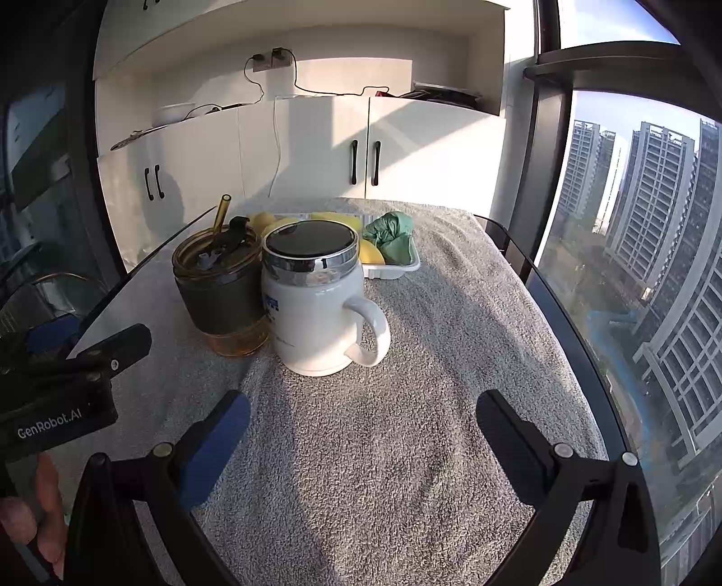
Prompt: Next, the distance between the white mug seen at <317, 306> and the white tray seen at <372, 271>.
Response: Approximately 0.173 m

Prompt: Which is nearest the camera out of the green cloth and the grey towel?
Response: The grey towel

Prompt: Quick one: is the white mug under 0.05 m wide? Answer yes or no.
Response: No

